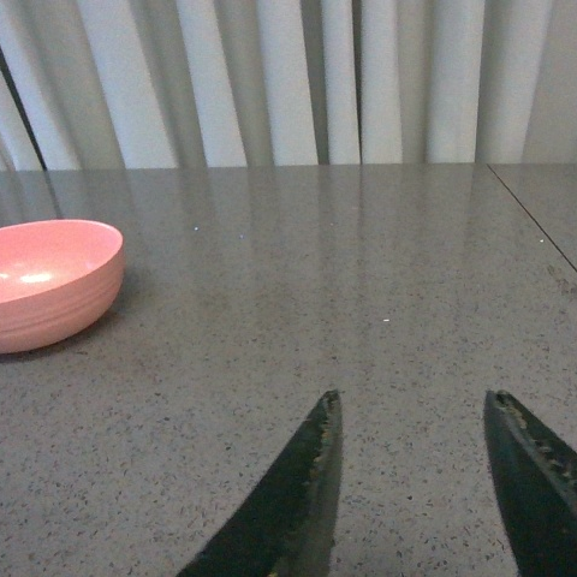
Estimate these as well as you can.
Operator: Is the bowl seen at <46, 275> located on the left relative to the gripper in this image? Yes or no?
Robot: yes
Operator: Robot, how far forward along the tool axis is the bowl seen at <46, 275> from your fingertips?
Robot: approximately 256 millimeters
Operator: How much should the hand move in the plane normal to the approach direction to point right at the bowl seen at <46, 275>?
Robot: left by 256 millimeters, then down by 106 millimeters
